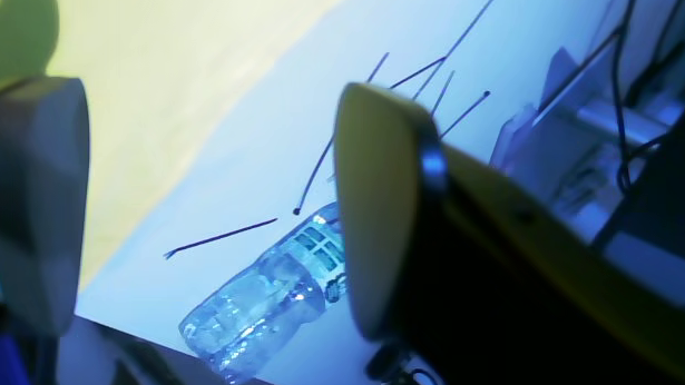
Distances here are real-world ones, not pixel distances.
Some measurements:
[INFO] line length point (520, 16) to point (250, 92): 330 millimetres
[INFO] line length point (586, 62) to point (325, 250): 513 millimetres
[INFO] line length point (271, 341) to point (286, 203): 100 millimetres
